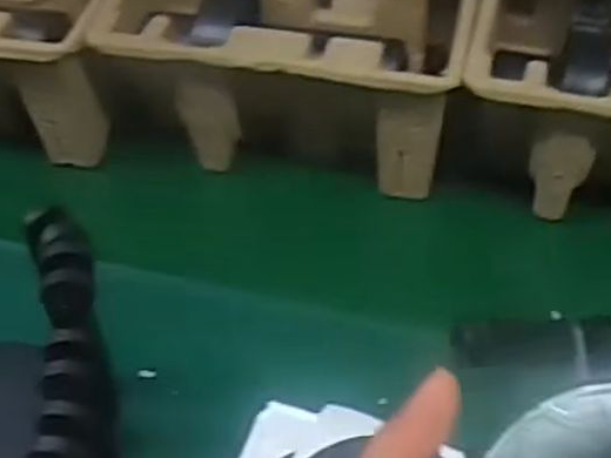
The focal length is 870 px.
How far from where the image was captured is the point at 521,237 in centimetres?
63.0

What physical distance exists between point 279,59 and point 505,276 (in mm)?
242

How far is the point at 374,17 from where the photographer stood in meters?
0.584

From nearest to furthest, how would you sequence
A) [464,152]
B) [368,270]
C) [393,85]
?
[393,85] → [464,152] → [368,270]

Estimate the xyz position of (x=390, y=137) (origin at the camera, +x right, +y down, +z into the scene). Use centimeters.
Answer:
(5.4, -5.7, 55.2)

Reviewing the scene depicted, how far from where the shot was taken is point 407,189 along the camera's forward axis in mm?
574

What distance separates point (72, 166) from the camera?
60.5 cm

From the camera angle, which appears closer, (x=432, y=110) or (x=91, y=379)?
(x=91, y=379)

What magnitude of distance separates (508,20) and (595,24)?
0.056 meters

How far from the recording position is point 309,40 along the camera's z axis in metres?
0.531

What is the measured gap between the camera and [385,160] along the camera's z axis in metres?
0.564

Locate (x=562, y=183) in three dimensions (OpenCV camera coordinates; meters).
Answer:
(0.162, -0.029, 0.543)

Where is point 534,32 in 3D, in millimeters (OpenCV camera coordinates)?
(150, -129, 571)

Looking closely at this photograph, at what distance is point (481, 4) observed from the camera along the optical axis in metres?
0.547

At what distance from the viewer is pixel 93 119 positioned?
59.1 centimetres

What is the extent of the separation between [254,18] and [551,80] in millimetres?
195

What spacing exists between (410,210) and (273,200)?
102 mm

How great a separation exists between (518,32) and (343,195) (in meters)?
0.165

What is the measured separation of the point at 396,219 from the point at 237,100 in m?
0.143

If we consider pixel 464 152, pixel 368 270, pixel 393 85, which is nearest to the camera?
pixel 393 85

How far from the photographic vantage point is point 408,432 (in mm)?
224

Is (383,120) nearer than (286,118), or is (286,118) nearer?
(383,120)

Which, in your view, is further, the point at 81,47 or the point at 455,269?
the point at 455,269
